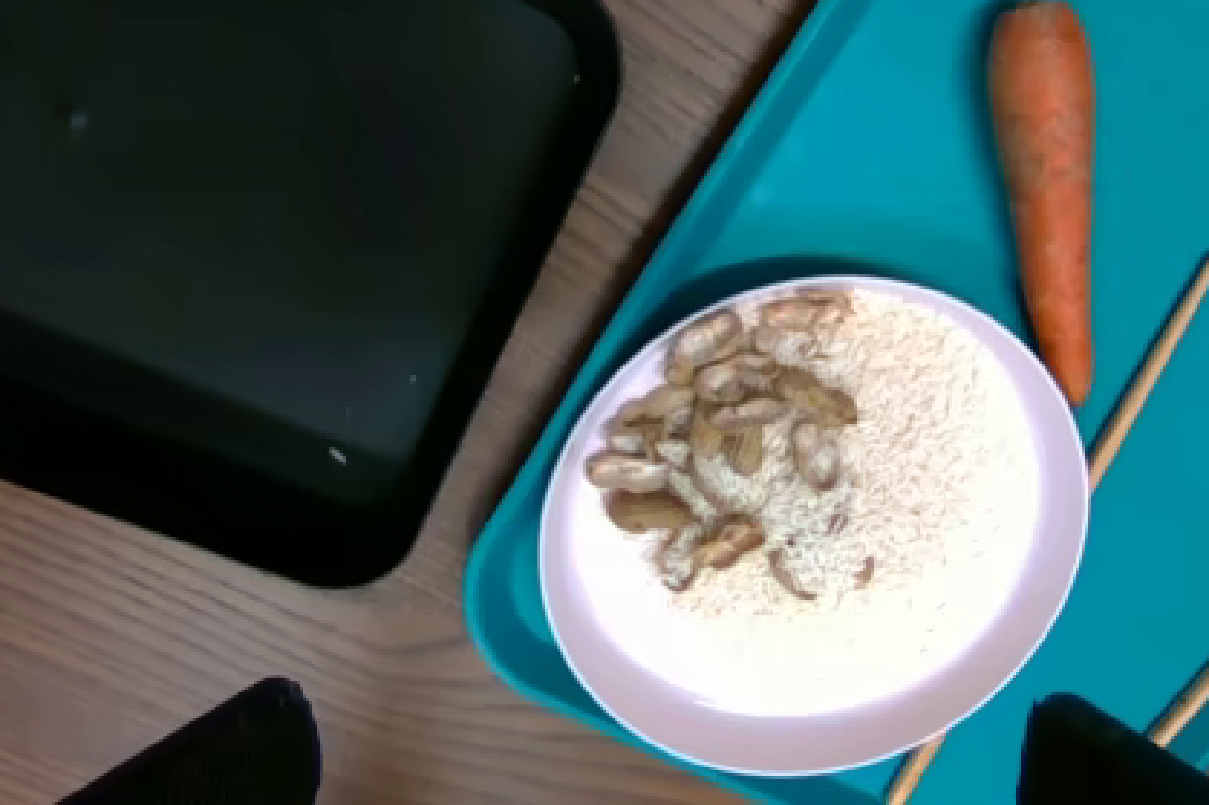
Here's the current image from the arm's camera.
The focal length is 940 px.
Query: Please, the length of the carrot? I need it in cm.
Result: approximately 10.6 centimetres
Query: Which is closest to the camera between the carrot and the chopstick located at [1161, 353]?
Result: the carrot
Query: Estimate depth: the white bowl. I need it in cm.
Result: approximately 34.0 centimetres
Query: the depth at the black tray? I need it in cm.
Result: approximately 26.3 centimetres
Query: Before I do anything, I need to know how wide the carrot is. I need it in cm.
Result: approximately 2.3 centimetres
